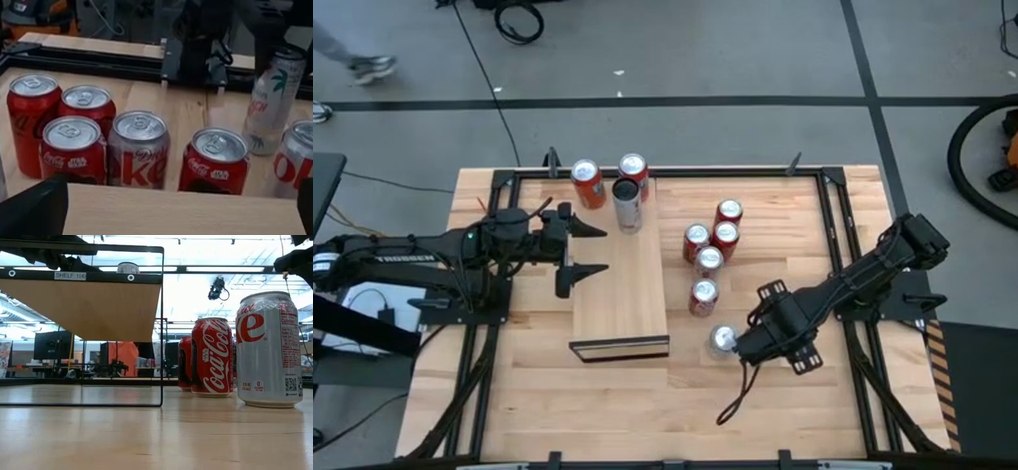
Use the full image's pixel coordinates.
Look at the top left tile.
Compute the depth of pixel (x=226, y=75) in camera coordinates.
about 0.706 m

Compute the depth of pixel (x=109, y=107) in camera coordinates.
about 0.398 m

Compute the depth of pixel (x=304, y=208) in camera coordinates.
about 0.104 m

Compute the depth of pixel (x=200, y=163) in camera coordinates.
about 0.331 m

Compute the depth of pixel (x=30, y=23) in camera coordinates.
about 2.101 m

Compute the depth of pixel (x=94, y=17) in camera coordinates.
about 3.333 m

